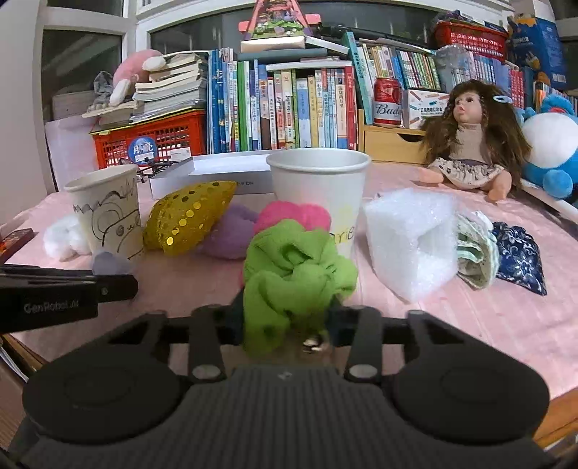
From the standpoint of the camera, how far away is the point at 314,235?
0.12 meters

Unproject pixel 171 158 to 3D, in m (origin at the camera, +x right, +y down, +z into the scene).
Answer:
(-0.296, -0.185, 0.638)

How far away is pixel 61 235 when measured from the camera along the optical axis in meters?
0.22

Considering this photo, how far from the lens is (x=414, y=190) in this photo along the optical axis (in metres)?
0.18

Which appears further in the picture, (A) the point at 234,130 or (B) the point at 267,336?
(A) the point at 234,130

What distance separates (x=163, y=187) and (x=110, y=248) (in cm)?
20.1

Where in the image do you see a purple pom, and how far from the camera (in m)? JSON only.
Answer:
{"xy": [231, 236], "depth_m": 0.226}

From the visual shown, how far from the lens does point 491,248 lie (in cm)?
14.5

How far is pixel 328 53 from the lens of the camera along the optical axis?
536 millimetres

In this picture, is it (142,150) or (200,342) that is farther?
(142,150)

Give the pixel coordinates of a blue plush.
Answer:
[549,144]

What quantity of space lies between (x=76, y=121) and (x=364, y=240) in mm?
819

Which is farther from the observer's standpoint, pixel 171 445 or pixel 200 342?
pixel 200 342

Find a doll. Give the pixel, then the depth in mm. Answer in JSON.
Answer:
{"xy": [473, 140], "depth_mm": 391}

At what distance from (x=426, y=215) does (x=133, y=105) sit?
68.7 cm

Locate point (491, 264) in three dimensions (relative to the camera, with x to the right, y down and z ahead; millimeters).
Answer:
(145, 25, 148)

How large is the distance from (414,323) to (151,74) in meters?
0.78

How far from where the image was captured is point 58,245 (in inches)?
8.61

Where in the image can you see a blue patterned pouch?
(520, 258)

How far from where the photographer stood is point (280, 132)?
636mm

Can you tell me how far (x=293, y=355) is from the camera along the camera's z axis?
0.422 ft

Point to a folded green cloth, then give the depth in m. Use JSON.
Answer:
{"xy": [476, 253], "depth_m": 0.158}

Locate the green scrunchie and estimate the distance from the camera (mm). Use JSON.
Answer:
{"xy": [294, 274], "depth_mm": 116}
